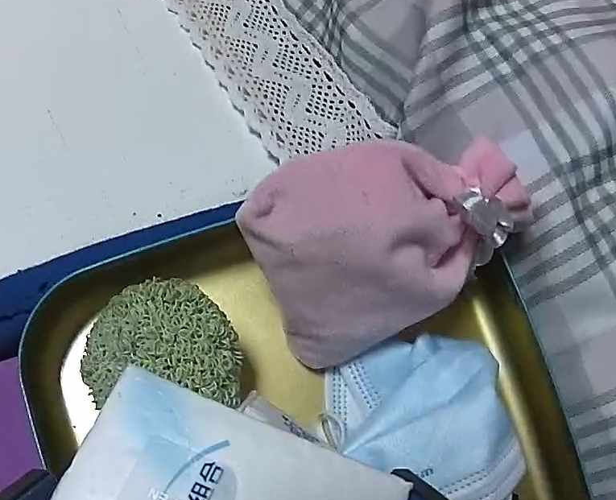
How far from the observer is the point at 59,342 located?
0.741 ft

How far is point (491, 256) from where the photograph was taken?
0.809ft

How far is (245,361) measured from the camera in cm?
24.0

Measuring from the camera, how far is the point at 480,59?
0.257 meters

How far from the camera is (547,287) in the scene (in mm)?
233

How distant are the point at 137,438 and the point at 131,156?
0.207 meters

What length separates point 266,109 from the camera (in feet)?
1.014

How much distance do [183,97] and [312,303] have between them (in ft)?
0.523

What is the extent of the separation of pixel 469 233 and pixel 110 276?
0.139m

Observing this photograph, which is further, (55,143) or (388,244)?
(55,143)

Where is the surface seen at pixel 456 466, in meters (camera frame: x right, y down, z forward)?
(0.053, 0.073, 0.194)

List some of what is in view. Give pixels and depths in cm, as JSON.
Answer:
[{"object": "pink drawstring pouch", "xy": [368, 254], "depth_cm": 19.7}, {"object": "plaid bedcover", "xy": [581, 16], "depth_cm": 25.6}, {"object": "blue face mask", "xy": [428, 411], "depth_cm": 20.4}, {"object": "gold metal tray", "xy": [537, 370], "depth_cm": 23.7}]

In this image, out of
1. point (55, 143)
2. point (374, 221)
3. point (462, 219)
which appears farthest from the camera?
point (55, 143)

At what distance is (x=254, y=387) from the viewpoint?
236 mm

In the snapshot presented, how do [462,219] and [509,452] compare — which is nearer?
[509,452]

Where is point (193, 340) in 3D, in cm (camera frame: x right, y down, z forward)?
(-3.9, 3.1, 20.0)

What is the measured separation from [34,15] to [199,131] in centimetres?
14.4

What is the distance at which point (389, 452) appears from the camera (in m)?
0.201
